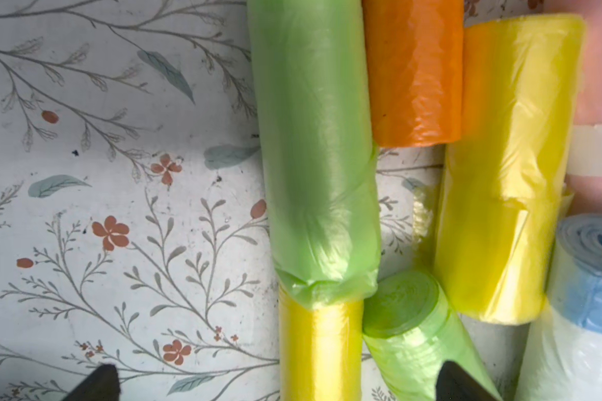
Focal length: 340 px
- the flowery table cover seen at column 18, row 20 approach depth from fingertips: 4.7 in.
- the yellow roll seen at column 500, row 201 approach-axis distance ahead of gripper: 2.7 in.
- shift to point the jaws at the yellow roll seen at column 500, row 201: 3.9 in right, 0.6 in up.
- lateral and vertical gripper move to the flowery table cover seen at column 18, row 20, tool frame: 4.8 in left, 3.2 in up.
